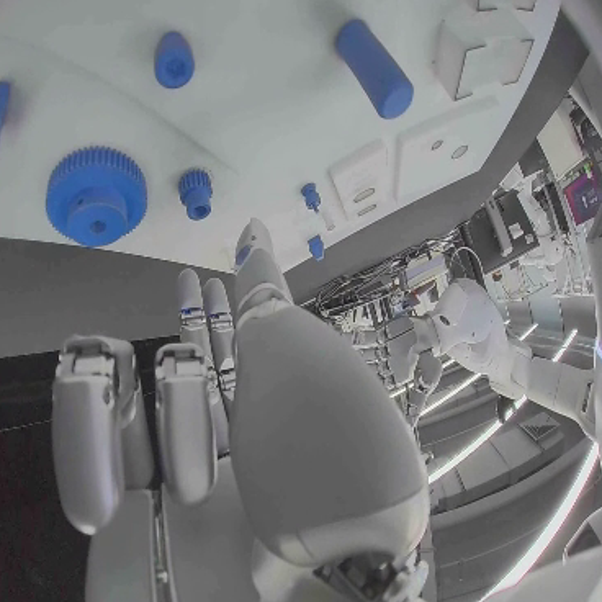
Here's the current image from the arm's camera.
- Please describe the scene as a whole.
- A robotic hand with grey fingers occupies the foreground, beneath a pale surface holding blue gears, pegs and other small components. To the right, another white robotic arm and hand can be seen, together with cables and assorted equipment. Bright curved strips of light appear in the lower right, and the view is distorted as if through a wide-angle lens.
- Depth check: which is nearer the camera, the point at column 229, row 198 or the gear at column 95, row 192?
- the gear at column 95, row 192
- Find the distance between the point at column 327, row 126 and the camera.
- approximately 13.5 centimetres
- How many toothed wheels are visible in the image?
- Two toothed wheels are visible.
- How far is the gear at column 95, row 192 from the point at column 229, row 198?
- approximately 9.9 centimetres
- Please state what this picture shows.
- The picture shows a grey robotic hand reaching towards a pale surface on which several blue parts are arranged.
